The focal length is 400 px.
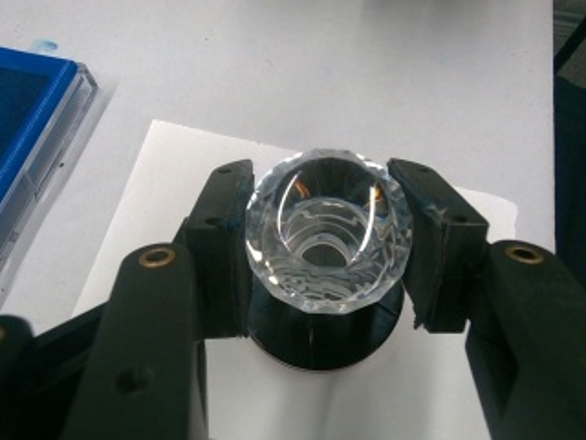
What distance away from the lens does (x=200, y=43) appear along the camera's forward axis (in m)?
0.182

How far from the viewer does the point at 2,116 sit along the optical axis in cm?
15.1

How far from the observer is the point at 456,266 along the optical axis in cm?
8.0

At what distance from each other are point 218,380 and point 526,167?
0.141m

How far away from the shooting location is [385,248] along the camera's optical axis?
0.091m

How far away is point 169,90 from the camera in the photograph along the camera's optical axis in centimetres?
17.2

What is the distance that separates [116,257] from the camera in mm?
144

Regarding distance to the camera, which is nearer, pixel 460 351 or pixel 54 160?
pixel 460 351

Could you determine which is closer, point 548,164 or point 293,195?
point 293,195

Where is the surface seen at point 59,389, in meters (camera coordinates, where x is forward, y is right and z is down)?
(0.065, -0.038, 0.027)

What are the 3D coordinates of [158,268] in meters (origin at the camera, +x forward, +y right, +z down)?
(0.075, -0.025, 0.009)

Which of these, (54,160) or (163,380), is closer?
(163,380)

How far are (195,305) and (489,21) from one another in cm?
19.5

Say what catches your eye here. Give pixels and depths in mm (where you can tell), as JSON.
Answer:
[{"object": "paper sheet", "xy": [151, 175], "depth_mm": 157}, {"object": "faceted glass knob", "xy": [328, 233]}]

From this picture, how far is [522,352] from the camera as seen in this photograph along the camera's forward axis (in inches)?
2.36

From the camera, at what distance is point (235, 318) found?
0.086 meters

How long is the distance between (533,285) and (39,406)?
0.274 ft

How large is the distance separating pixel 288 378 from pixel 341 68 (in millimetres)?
130
